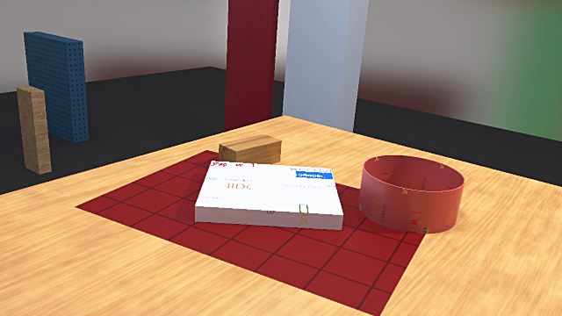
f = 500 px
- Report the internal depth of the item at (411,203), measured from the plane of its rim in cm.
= 5
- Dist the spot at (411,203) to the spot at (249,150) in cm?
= 27
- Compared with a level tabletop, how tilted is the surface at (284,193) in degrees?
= 0
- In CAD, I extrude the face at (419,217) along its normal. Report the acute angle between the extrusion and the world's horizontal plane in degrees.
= 1
